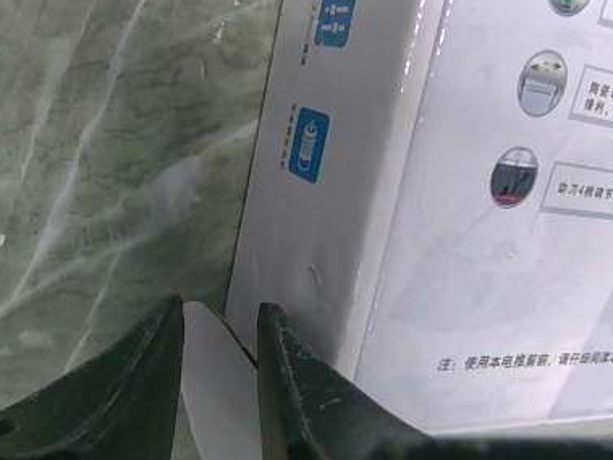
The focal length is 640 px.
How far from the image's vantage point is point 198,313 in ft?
0.60

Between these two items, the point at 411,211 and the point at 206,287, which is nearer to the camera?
the point at 411,211

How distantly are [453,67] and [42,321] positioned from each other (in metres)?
0.12

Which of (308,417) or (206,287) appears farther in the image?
(206,287)

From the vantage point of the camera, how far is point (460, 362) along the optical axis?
15.1 centimetres

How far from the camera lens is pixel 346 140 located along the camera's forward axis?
0.14 metres

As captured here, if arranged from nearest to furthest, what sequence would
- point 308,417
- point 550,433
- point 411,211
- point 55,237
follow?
point 308,417, point 411,211, point 55,237, point 550,433

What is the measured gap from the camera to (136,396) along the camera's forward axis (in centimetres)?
9.3

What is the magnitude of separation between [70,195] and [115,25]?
0.141 feet

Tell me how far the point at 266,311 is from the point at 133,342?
0.107ft

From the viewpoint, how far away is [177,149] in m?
0.17

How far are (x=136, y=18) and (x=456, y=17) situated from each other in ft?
0.25

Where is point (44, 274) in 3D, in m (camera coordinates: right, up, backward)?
(-0.068, -0.012, -0.158)

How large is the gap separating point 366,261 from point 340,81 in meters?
0.04

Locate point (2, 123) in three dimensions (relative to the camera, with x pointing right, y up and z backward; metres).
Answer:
(-0.071, 0.025, -0.143)

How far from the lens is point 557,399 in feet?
0.57

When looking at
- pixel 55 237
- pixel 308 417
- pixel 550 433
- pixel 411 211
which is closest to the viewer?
pixel 308 417

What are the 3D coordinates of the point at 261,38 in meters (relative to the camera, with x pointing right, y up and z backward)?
(-0.012, 0.051, -0.167)

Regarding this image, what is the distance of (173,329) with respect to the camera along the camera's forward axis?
0.450 ft

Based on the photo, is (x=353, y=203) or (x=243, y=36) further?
(x=243, y=36)

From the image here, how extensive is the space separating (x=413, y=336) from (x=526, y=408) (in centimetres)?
4.8

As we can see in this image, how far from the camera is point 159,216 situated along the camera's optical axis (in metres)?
0.17

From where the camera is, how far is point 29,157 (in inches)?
5.83
